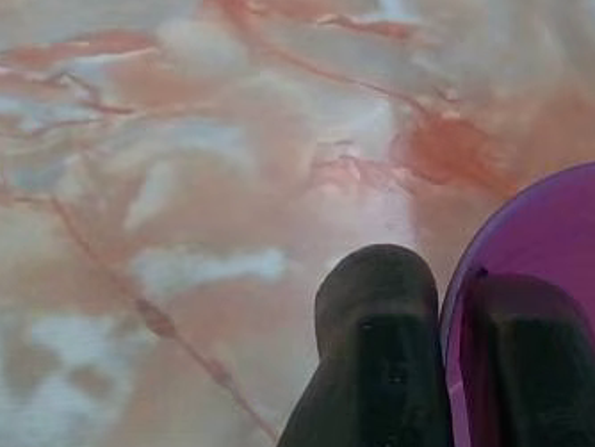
Give the depth of point [2, 180] relative to the camera. In cm, please.
around 19.9cm

From where this photo was taken, how far away is point [171, 342]? In cm, please.
around 17.9cm

Depth reading at point [307, 212]? In cm, please.
around 19.7cm

In this picture, how far from the camera is point [262, 285]? In cm, please.
around 18.6cm

Find the distance between point [6, 191] and the camera. In cm, please.
around 19.8cm

depth from camera for point [130, 264]
In cm, please.
around 18.9cm

Find the distance between point [95, 292] and the camera. In cm, please.
around 18.4cm

